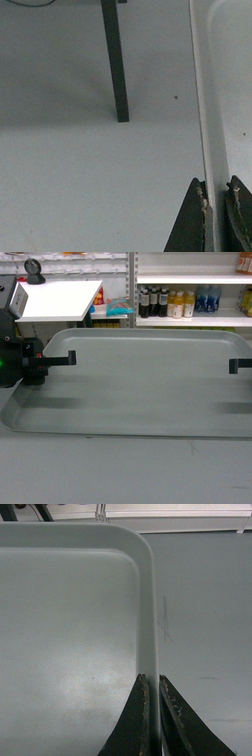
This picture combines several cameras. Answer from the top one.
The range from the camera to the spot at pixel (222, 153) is 10.9 centimetres.
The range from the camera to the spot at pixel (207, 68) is 12.5 centimetres.
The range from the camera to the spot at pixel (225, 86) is 12.3 centimetres.
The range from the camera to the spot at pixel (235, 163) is 10.8 centimetres.
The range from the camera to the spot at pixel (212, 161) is 10.5 centimetres.
